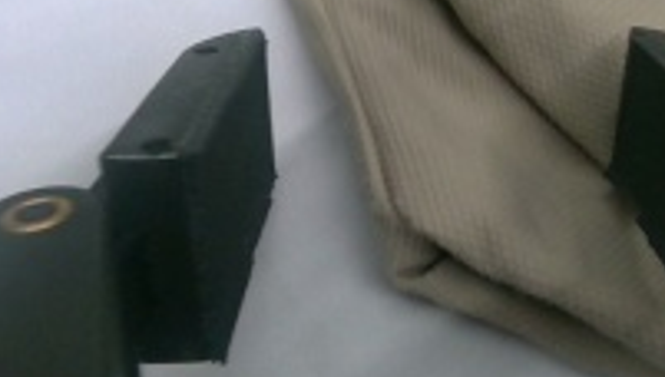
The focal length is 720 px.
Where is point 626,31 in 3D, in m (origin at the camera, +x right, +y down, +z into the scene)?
(0.043, -0.023, 0.098)

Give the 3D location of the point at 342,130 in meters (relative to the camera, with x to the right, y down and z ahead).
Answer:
(0.002, -0.009, 0.114)

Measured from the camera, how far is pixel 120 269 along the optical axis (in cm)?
7.3

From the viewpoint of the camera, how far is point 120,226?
0.07 metres

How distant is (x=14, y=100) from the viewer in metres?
0.12

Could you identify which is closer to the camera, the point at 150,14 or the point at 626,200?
the point at 626,200

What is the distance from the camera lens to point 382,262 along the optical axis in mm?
109

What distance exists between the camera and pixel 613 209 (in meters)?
0.10

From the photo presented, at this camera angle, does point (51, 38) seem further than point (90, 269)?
Yes

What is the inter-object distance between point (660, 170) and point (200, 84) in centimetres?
5.6

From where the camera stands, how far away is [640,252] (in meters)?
0.09

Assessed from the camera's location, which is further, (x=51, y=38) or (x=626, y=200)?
(x=51, y=38)

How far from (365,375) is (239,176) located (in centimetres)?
3.6

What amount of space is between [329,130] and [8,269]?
60 millimetres

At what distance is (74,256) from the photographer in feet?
0.21

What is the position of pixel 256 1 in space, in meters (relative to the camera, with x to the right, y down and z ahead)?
(-0.013, -0.032, 0.123)

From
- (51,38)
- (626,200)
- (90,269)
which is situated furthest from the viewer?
(51,38)

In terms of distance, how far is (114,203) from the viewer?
7.1 cm

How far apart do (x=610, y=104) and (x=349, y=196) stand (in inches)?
1.63

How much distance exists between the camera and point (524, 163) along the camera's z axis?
3.89 inches

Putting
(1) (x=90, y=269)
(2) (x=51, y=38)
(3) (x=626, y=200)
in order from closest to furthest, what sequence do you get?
(1) (x=90, y=269) < (3) (x=626, y=200) < (2) (x=51, y=38)
